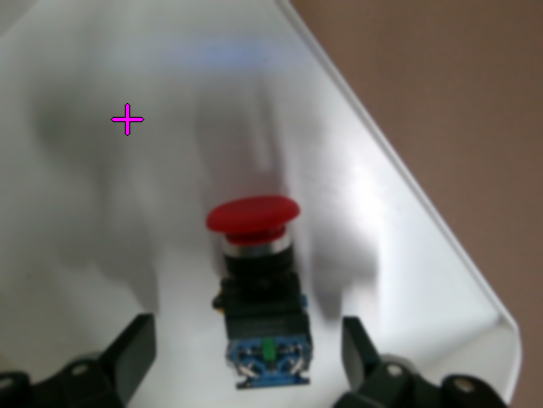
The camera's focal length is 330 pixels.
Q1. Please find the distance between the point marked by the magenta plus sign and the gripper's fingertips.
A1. Looks like 0.116 metres.

